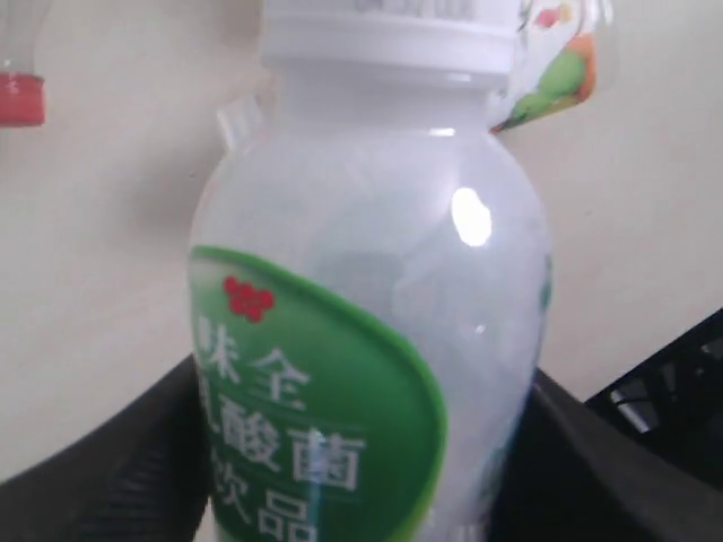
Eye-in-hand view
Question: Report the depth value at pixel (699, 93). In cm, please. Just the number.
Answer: 33.7

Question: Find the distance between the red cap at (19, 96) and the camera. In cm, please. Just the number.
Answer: 21.4

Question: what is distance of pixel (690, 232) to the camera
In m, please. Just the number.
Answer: 0.353

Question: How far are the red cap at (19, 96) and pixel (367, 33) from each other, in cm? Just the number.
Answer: 19.2

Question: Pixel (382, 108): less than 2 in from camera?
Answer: Nope

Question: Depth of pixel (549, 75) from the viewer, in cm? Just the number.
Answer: 24.9

